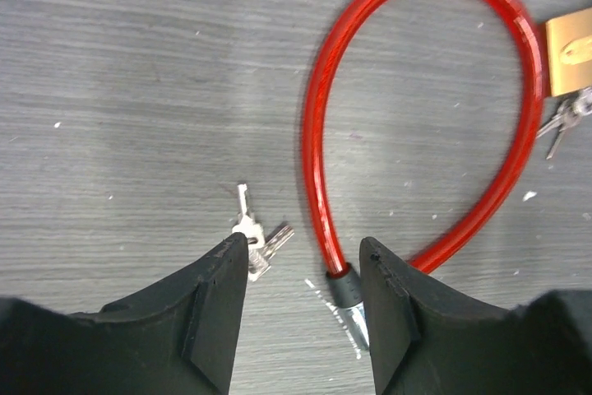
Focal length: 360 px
I need to move sideways to line up with the brass padlock, and the move is 18.8 centimeters right.
The brass padlock lies ahead of the gripper tips, along the gripper axis, by 15.3 centimeters.
